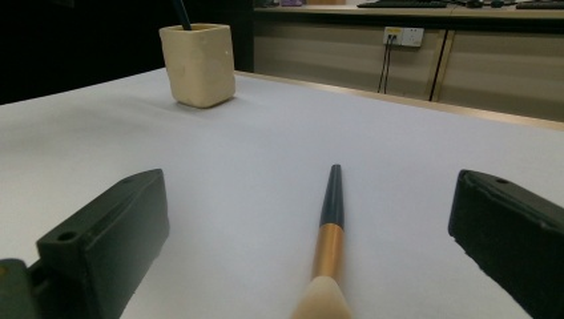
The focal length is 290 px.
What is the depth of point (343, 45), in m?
1.461
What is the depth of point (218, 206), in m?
0.233
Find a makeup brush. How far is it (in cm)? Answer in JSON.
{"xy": [322, 305], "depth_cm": 13.0}
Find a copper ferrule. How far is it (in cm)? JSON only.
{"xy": [327, 262], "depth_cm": 16.2}
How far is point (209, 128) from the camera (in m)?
0.370
